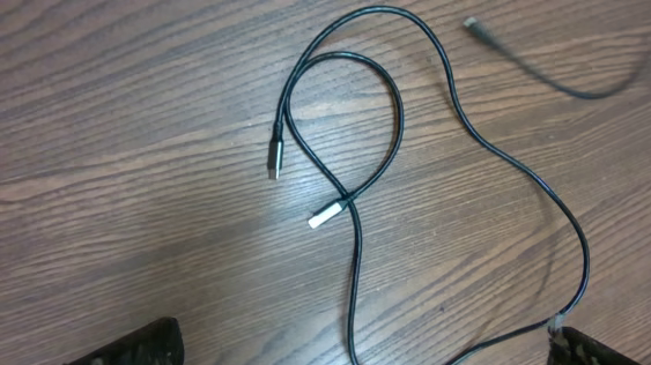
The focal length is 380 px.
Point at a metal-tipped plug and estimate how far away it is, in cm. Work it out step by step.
Position in the image: (325, 214)
Endpoints: (309, 224), (345, 201)
Size in the image = sqrt((345 - 309)^2 + (224 - 201)^2) = 43 px
Actual size ≈ 3.4 cm
Distance from the camera = focal length * actual size / size in the image = 380 * 3.4 / 43 = 30.0 cm
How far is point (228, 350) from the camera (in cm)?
28.7
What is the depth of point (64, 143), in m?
0.252
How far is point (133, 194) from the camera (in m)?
0.265
